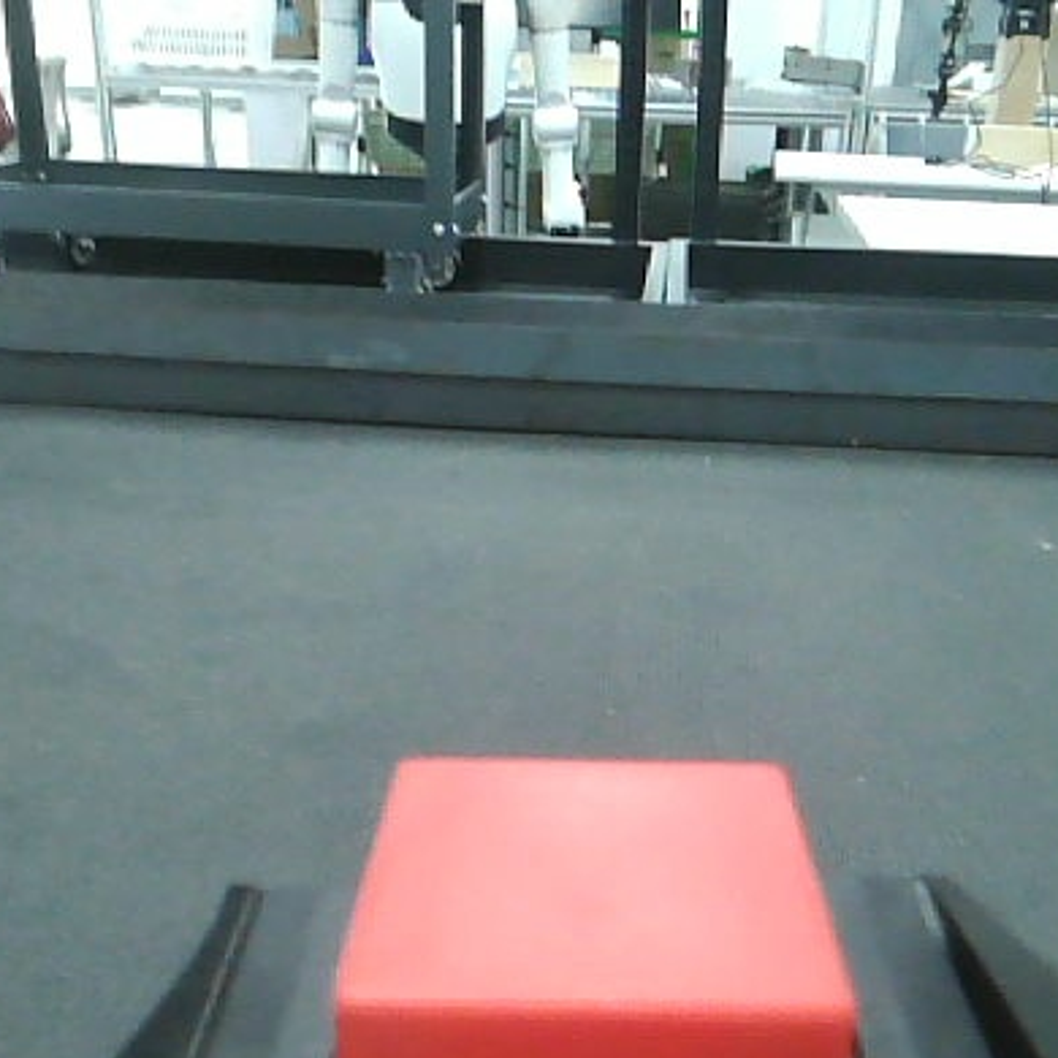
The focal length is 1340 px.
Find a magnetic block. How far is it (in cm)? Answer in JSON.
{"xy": [600, 1002], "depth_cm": 8.5}
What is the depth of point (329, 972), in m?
0.10
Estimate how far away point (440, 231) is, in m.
1.62
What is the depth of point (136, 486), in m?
0.86
